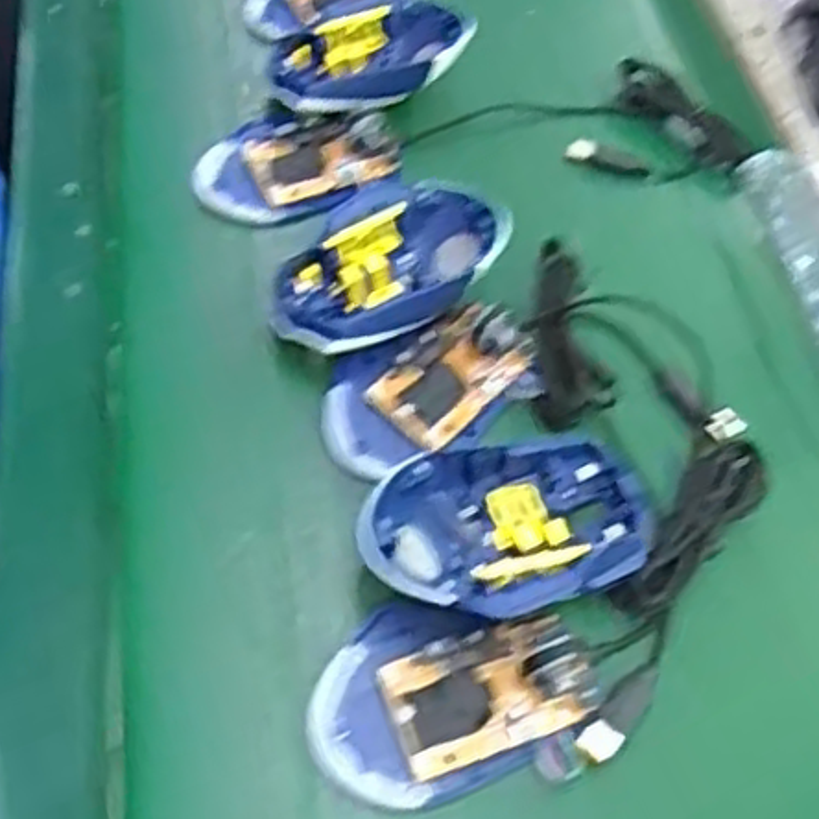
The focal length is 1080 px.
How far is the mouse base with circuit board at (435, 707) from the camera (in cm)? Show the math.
Edge pixels: (308, 705), (598, 705)
Actual size ≈ 11.4 cm
Size in the image = 598 - 308 = 290 px
Distance = focal length × actual size / size in the image = 1080 × 11.4 / 290 = 42.5 cm
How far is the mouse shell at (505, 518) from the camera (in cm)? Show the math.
Edge pixels: (356, 546), (653, 516)
Actual size ≈ 12.6 cm
Size in the image = √((653 - 356)² + (546 - 516)²) = 299 px
Distance = focal length × actual size / size in the image = 1080 × 12.6 / 299 = 45.5 cm
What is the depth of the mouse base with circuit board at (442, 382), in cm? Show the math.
Edge pixels: (322, 439), (531, 338)
Actual size ≈ 11.0 cm
Size in the image = √((531 - 322)² + (439 - 338)²) = 232 px
Distance = focal length × actual size / size in the image = 1080 × 11.0 / 232 = 51.2 cm
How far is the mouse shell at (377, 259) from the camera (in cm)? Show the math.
Edge pixels: (303, 349), (468, 190)
Actual size ≈ 11.4 cm
Size in the image = √((468 - 303)² + (349 - 190)²) = 229 px
Distance = focal length × actual size / size in the image = 1080 × 11.4 / 229 = 53.8 cm
